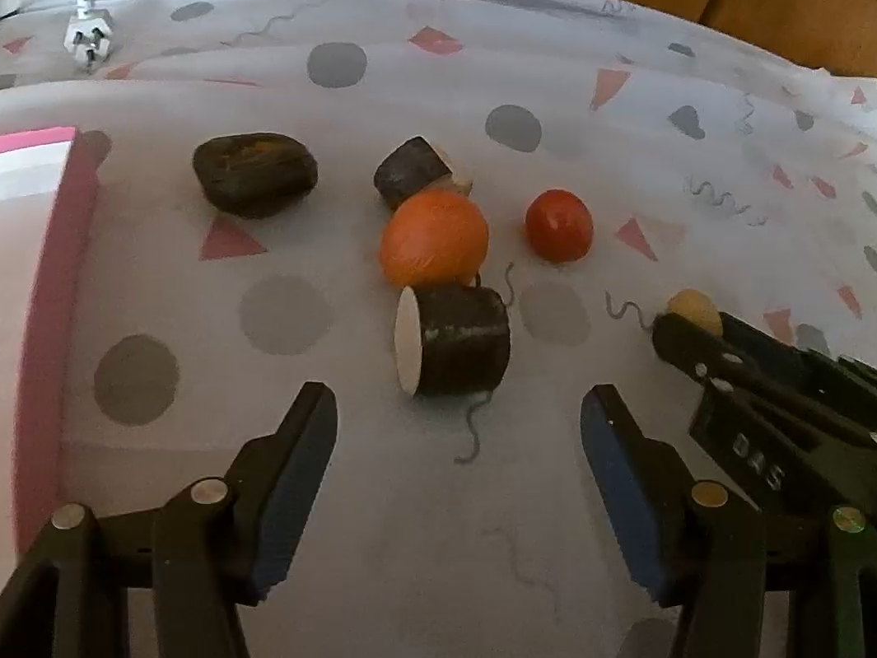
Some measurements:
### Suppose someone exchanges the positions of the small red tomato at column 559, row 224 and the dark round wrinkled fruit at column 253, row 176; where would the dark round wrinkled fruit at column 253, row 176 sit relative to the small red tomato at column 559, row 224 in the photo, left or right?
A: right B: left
A

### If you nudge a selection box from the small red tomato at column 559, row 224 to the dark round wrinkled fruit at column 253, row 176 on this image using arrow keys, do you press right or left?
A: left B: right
A

